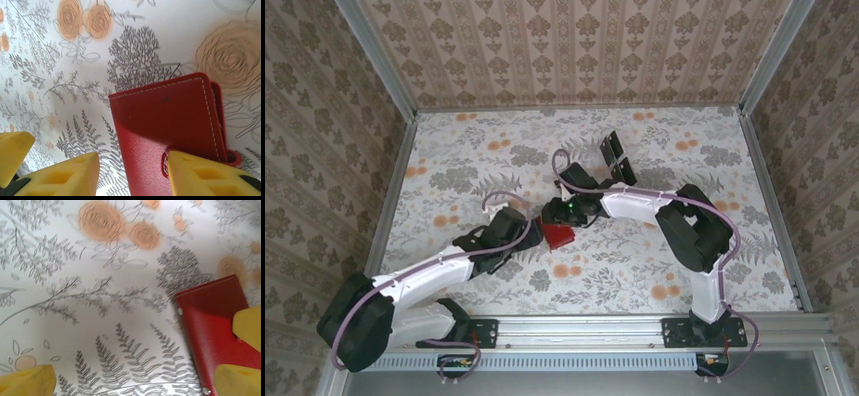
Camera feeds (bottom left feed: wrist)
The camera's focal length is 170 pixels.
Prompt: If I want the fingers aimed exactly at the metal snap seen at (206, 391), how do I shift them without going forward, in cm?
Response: 5.8 cm right / 5.9 cm down

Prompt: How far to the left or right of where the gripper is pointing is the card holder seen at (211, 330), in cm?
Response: 6.2 cm right

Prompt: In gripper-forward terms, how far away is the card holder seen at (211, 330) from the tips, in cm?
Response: 5.7 cm

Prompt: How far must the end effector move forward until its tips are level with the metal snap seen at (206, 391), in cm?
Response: 3.4 cm

